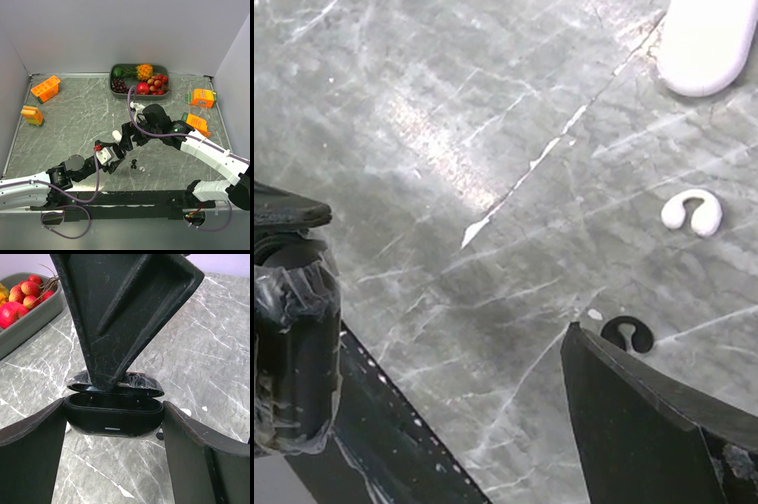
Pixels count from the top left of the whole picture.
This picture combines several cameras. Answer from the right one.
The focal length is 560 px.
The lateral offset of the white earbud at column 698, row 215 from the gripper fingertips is 5.5 inches right.
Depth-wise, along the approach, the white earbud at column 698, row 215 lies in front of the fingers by 4.6 inches.
